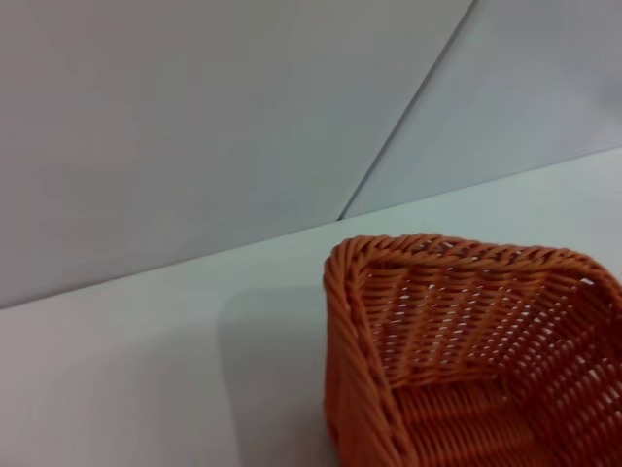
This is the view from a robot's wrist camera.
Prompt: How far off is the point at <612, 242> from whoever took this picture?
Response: It's roughly 616 mm from the lens.

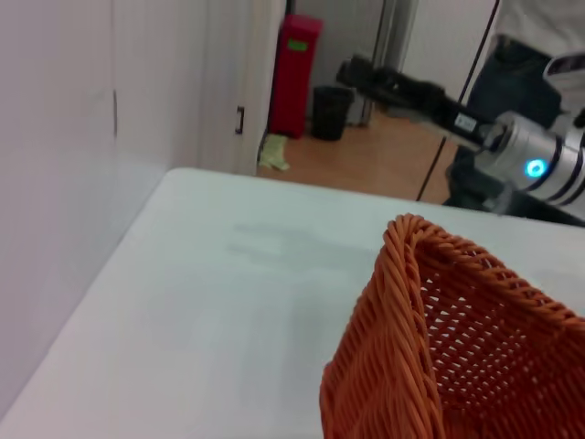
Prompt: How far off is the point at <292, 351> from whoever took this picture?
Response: It's roughly 494 mm from the lens.

